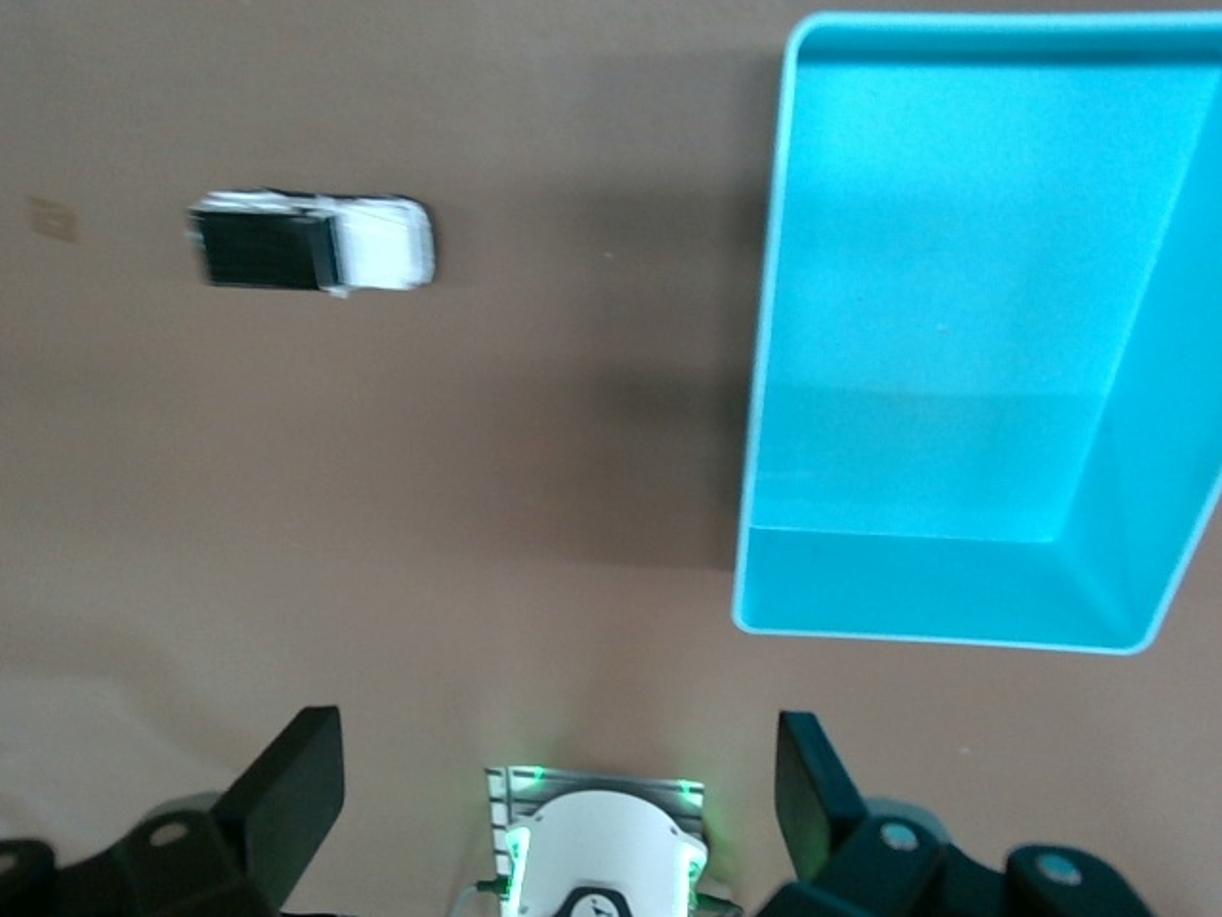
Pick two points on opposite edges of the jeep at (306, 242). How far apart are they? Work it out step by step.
Actual span: about 12.8 cm
Opposite edges: (192, 236), (434, 249)
Apparent span = sqrt((434 - 192)^2 + (249 - 236)^2) = 242 px
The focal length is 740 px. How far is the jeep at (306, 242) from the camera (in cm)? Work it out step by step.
Distance from the camera = focal length * actual span / apparent span = 740 * 12.8 / 242 = 39.1 cm
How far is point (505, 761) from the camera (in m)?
0.66
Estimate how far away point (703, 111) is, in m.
0.40
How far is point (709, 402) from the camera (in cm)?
48.2
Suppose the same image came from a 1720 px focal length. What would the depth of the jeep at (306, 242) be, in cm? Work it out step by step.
Distance from the camera = focal length * actual span / apparent span = 1720 * 12.8 / 242 = 91.0 cm
